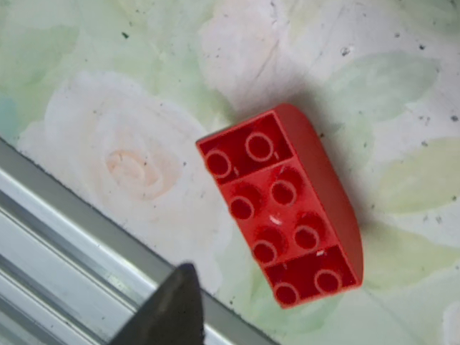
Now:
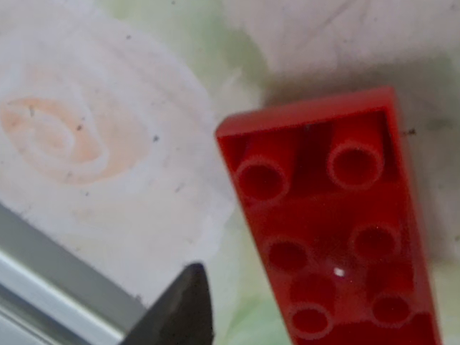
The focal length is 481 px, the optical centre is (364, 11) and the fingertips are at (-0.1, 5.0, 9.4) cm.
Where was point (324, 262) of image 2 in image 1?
[263, 209]
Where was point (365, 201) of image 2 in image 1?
[272, 169]
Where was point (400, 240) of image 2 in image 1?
[295, 191]
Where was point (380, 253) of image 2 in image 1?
[288, 197]
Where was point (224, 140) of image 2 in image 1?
[200, 147]
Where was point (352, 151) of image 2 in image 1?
[255, 138]
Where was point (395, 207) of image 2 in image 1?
[291, 171]
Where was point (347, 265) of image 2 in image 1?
[276, 209]
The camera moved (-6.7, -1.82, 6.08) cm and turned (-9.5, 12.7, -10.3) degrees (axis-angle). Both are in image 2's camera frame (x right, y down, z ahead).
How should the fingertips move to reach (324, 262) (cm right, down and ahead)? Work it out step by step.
In image 1: (263, 209)
Lens distortion: small
Corrected for the turn = (263, 209) rotated by (9.5, -12.7, 10.3) degrees = (124, 102)
Disparity in x = 124 - 324 = -200 px
Pixels from centre = 124 - 364 = -240 px
Depth = (focal length * move right - pixels from centre * move ahead) / disparity = (481 * (-6.7) - (-240) * 6.08) / (-200) = (-3222.7 - (-1459.2)) / (-200) = -1763.5 / (-200) = 8.8 cm
Right of the camera ≈ -0.7 cm
Down from the camera ≈ 4.3 cm
From the fingertips = (right, down, depth) - fingertips = (-0.7, 4.3, 8.8) - (-0.1, 5.0, 9.4) = (-0.6, -0.7, -0.6) cm
Would the fingertips close on that exact spot? yes
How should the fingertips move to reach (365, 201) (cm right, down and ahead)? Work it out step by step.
In image 1: (272, 169)
Lens distortion: small
Corrected for the turn = (272, 169) rotated by (9.5, -12.7, 10.3) degrees = (139, 64)
Disparity in x = 139 - 365 = -226 px
Pixels from centre = 139 - 364 = -225 px
Depth = (focal length * move right - pixels from centre * move ahead) / disparity = (481 * (-6.7) - (-225) * 6.08) / (-226) = (-3222.7 - (-1368)) / (-226) = -1854.7 / (-226) = 8.2 cm
Right of the camera ≈ 0.0 cm
Down from the camera ≈ 3.0 cm
From the fingertips = (right, down, depth) - fingertips = (0.0, 3.0, 8.2) - (-0.1, 5.0, 9.4) = (0.1, -2.0, -1.2) cm
Would the fingertips close on that exact spot? no
